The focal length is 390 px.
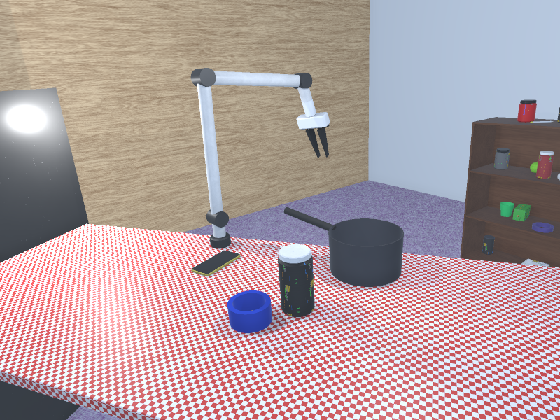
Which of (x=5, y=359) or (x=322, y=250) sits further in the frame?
(x=322, y=250)

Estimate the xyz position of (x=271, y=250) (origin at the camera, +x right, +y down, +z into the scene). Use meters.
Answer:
(-0.028, 0.130, 1.262)

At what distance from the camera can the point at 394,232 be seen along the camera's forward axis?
1102mm

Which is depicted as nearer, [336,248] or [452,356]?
[452,356]

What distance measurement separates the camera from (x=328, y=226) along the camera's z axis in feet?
3.68

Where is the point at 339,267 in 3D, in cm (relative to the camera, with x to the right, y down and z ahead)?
(15.7, 15.3, 103.6)

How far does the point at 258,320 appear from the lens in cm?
85.6

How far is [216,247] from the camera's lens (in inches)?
51.00

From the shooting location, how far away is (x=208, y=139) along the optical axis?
1.20 metres

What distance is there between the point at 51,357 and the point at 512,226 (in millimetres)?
2435

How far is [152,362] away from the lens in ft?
2.60

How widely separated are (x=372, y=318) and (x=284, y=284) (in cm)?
21.1

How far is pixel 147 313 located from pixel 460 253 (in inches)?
91.61

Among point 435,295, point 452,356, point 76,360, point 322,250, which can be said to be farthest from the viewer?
point 322,250

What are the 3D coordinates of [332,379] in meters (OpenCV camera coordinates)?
(0.095, 0.309, 0.715)

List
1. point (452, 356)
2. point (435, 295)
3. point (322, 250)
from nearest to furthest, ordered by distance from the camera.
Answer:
point (452, 356), point (435, 295), point (322, 250)

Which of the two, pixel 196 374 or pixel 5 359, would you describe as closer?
pixel 196 374

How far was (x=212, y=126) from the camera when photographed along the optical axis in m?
1.19

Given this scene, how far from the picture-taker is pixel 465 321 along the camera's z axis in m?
0.85

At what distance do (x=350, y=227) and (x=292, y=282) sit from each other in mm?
358

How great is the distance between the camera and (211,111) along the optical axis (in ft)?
3.87

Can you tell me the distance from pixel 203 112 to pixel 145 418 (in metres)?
0.82

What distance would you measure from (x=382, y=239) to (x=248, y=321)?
1.634 feet
